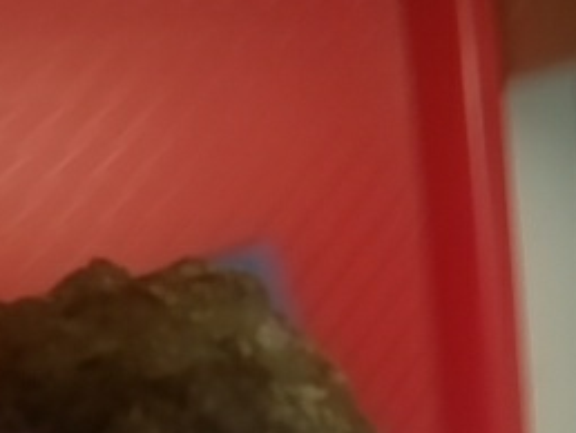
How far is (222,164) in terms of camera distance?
19.6cm

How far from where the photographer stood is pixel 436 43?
8.39 inches

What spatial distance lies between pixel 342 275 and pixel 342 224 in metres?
0.01

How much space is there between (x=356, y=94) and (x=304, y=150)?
2.2 cm

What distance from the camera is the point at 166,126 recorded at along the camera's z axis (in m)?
0.19

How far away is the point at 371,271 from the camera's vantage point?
0.704 feet

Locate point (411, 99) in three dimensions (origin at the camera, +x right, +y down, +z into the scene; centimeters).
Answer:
(3.4, -3.3, 21.9)

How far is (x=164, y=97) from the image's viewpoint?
0.19 metres

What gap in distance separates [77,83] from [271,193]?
2.30 inches

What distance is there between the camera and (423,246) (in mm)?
220

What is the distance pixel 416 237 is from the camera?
8.67 inches

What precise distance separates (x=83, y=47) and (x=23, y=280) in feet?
0.20

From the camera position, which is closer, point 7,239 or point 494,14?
point 7,239

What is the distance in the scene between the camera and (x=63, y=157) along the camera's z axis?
7.05 inches

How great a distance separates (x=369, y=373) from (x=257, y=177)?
0.07 metres

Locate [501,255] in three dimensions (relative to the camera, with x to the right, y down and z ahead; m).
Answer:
(0.057, 0.010, 0.210)

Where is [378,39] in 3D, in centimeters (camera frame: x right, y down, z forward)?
(2.5, -4.9, 21.7)

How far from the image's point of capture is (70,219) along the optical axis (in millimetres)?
179

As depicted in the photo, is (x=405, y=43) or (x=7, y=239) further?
(x=405, y=43)
